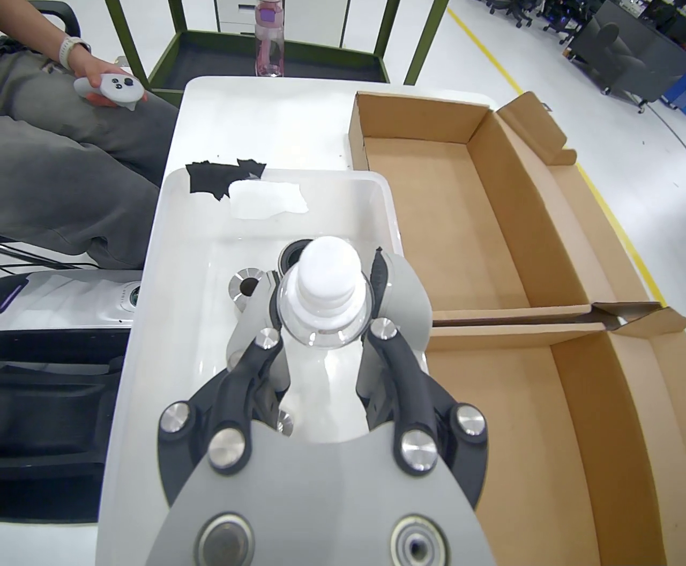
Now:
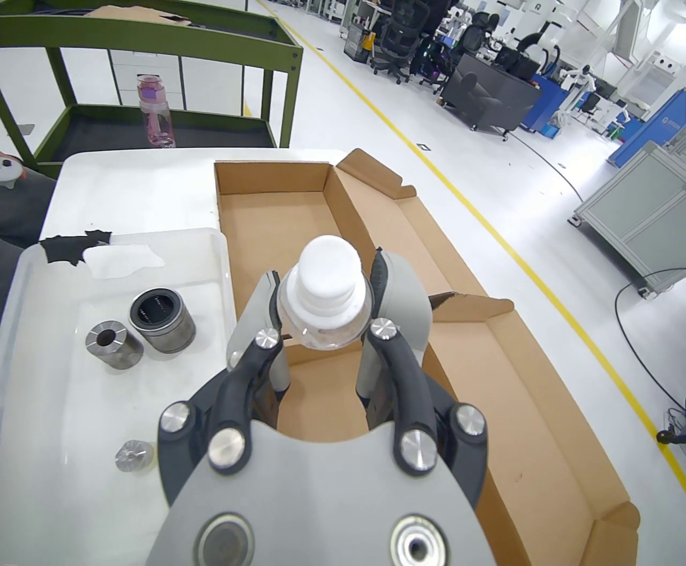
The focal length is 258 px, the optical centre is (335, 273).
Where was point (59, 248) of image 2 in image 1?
[205, 176]
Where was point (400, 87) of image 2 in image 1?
[520, 31]
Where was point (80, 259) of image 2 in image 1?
[225, 193]
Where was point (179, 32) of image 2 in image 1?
out of view
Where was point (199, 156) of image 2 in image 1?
[324, 88]
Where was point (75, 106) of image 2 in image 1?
[185, 32]
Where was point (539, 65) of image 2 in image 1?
out of view
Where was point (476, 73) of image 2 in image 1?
[618, 25]
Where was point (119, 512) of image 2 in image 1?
hidden
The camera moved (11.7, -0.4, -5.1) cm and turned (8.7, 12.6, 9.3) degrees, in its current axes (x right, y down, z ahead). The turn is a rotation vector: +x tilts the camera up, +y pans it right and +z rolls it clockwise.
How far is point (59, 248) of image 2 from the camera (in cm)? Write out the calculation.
In image 1: (205, 176)
Lens distortion: too large to triangulate
Estimated depth ≈ 25.2 cm
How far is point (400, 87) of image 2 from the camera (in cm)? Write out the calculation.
In image 1: (520, 31)
Lens distortion: too large to triangulate
Estimated depth ≈ 346.9 cm
